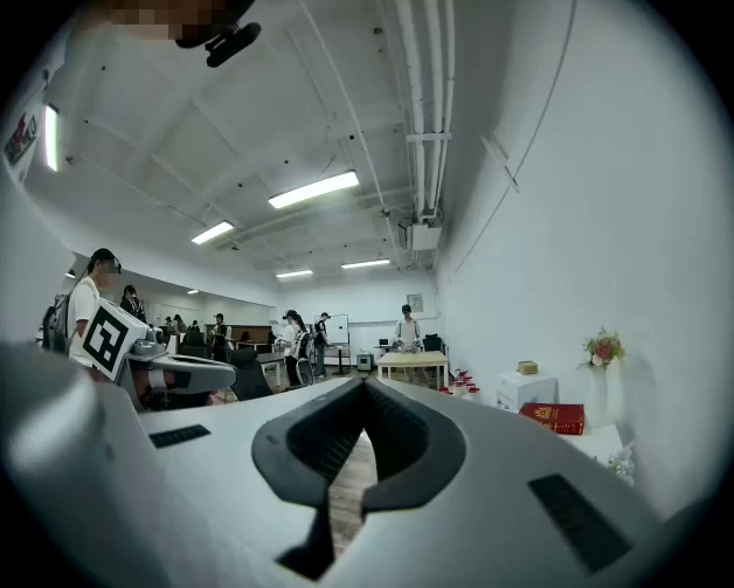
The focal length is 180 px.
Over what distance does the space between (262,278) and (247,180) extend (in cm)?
417.0

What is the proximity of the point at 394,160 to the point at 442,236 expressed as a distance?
7.019 feet

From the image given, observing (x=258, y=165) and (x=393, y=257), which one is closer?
(x=258, y=165)

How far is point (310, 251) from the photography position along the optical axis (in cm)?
526.6

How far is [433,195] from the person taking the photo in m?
2.09

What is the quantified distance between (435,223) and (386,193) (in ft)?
3.51

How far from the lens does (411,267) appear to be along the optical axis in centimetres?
582.8

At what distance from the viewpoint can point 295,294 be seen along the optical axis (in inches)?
255.23

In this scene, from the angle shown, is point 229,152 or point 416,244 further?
point 416,244

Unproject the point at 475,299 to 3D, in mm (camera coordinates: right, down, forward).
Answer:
(1542, 88, 2291)

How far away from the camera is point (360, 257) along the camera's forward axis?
5554 mm

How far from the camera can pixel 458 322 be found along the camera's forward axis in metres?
3.26

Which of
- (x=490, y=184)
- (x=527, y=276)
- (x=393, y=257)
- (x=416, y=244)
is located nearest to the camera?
(x=527, y=276)

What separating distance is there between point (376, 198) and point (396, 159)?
0.86 m

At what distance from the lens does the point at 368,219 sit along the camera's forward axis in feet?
12.41

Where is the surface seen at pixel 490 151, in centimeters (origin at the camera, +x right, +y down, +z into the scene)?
(106.3, -121.8, 107.4)

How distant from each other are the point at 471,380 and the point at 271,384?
423.0cm

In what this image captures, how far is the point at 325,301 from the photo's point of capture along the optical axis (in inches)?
246.30

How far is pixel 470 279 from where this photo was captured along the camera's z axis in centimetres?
240.7

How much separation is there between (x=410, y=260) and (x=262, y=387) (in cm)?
508.9

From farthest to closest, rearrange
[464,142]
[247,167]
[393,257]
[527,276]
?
[393,257] > [247,167] > [464,142] > [527,276]

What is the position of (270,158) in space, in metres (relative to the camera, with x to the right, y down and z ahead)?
(-1.529, -2.149, 2.164)

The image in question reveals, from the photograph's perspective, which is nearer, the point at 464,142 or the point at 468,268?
the point at 464,142
